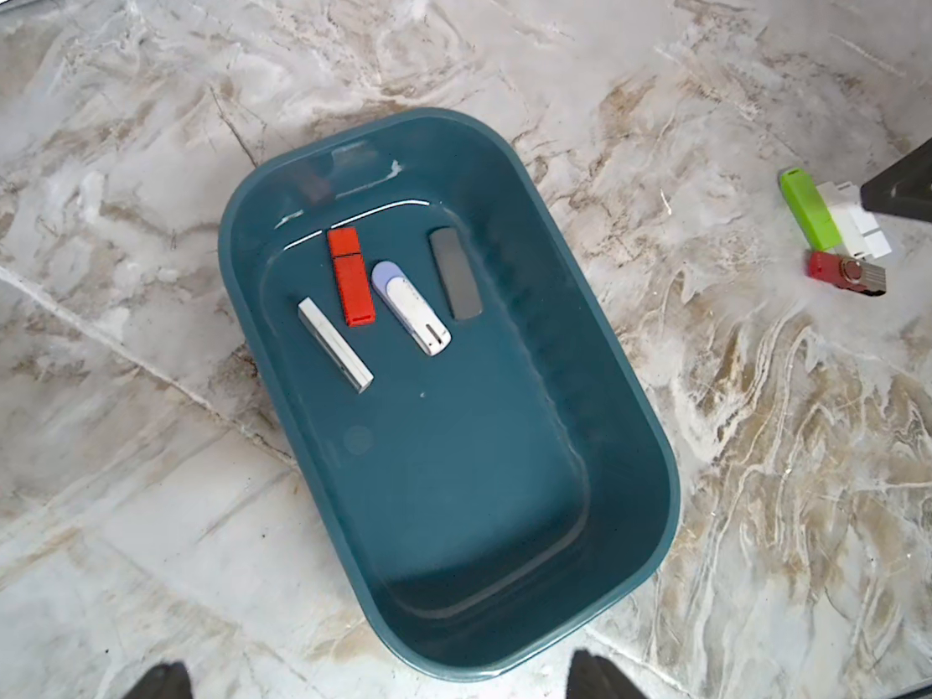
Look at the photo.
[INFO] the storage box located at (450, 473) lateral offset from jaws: Right by 3.7 centimetres
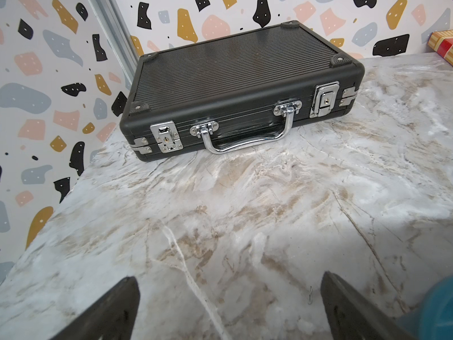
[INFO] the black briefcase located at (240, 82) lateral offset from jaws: Right by 1.2 centimetres
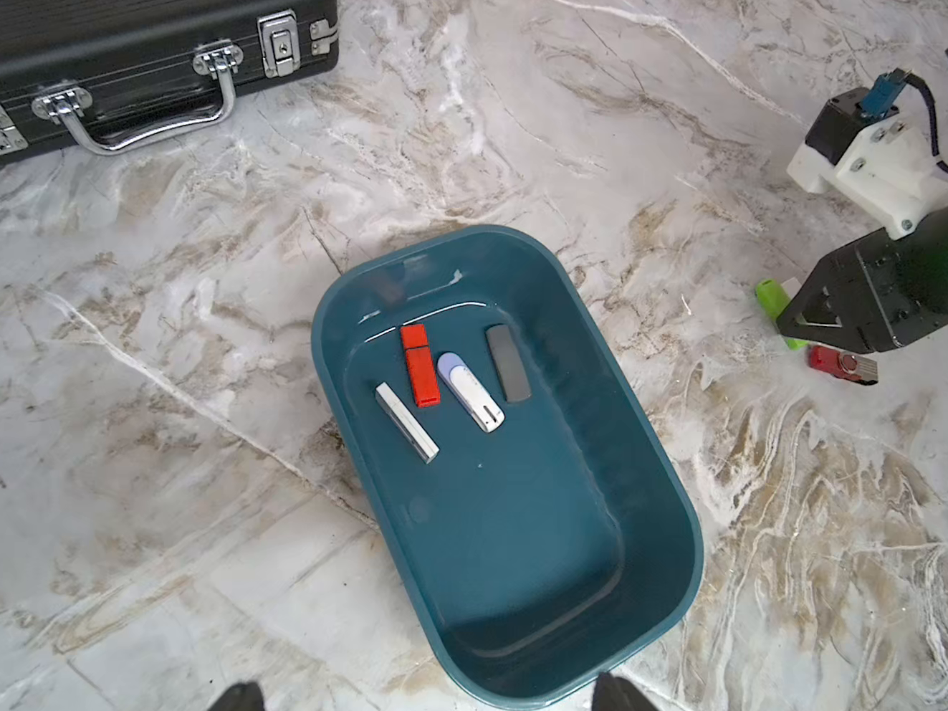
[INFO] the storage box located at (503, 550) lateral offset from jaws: Right by 4.6 centimetres
